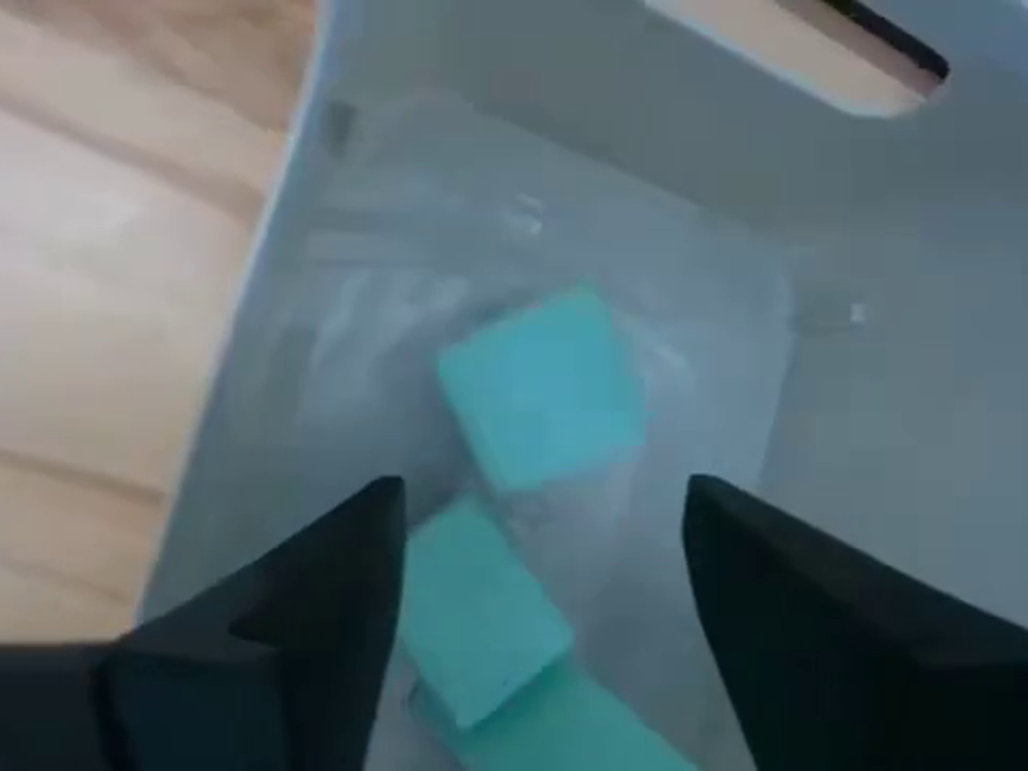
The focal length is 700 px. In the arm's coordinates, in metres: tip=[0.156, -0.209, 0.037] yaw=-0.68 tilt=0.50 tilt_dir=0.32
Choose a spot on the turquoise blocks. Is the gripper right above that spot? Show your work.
Turquoise blocks: at (532, 397)
Spot straight below the gripper: (462, 482)
Error right in the image ≈ 0.007 m
Error up in the image ≈ 0.018 m
Image right, in the arm's axes = (cos(yaw), sin(yaw)) = (cos(-0.68), sin(-0.68)) = (0.778, -0.629)
Image up, in the arm's axes = (-sin(yaw), cos(yaw)) = (0.629, 0.778)
Move = error right × image right + error up × image up = 0.007 × (0.778, -0.629) + 0.018 × (0.629, 0.778) = (0.017, 0.010) m
Goal = tip + move = (0.156, -0.209) + (0.017, 0.010) = (0.173, -0.199) m
Length of the move = √(0.017² + 0.010²) = 0.01972 m
Lined up (within 0.02 m)? 0.01972 < 0.02, so yes
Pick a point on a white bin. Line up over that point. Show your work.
White bin: at (956, 345)
Spot straight below the gripper: (462, 482)
Error right in the image ≈ 0.104 m
Error up in the image ≈ 0.031 m
Image right, in the arm's axes = (cos(yaw), sin(yaw)) = (cos(-0.68), sin(-0.68)) = (0.778, -0.629)
Image up, in the arm's axes = (-sin(yaw), cos(yaw)) = (0.629, 0.778)
Move = error right × image right + error up × image up = 0.104 × (0.778, -0.629) + 0.031 × (0.629, 0.778) = (0.100, -0.041) m
Goal = tip + move = (0.156, -0.209) + (0.100, -0.041) = (0.256, -0.250) m
Length of the move = √(0.100² + (-0.041)²) = 0.108 m
Lined up to begin with (within 0.02 m)? 0.108 ≥ 0.02, so no
